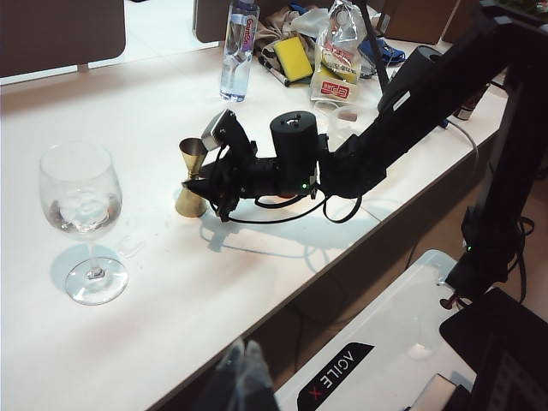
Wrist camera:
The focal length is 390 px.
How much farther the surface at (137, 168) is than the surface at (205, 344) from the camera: 0.20m.
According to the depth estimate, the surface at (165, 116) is 0.81m from the camera.
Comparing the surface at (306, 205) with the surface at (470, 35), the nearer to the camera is the surface at (470, 35).
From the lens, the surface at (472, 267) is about 0.59m away.
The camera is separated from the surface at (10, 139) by 0.67m.
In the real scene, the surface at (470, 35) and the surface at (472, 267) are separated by 0.35m, point to point.
